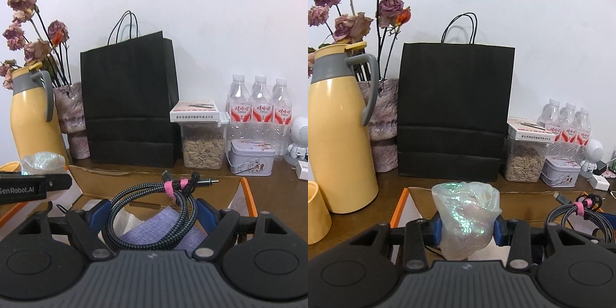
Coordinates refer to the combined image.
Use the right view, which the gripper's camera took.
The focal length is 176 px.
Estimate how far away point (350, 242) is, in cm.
6.7
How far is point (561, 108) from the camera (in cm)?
48.1
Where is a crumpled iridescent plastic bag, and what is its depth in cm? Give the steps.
Pixel: (466, 218)
Endpoints: (442, 222), (499, 214)
Size in the image = sqrt((499 - 442)^2 + (222 - 214)^2) = 58 px
Actual size: about 4.1 cm
Depth = focal length * actual size / size in the image = 176 * 4.1 / 58 = 12.4 cm
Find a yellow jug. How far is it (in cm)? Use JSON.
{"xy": [339, 133], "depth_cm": 22.8}
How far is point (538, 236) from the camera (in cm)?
9.4
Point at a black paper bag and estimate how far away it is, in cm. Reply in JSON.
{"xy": [453, 109], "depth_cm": 37.3}
